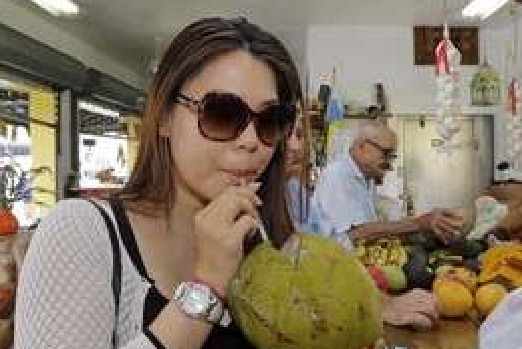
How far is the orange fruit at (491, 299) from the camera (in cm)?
190.4
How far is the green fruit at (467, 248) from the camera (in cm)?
268.3
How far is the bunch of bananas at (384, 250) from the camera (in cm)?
255.5
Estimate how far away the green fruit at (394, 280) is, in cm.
216.3
